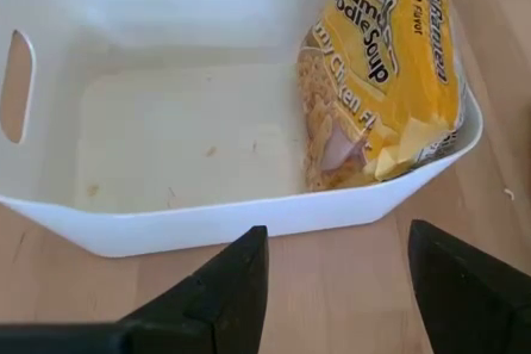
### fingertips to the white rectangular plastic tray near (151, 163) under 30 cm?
yes

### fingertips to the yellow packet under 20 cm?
yes

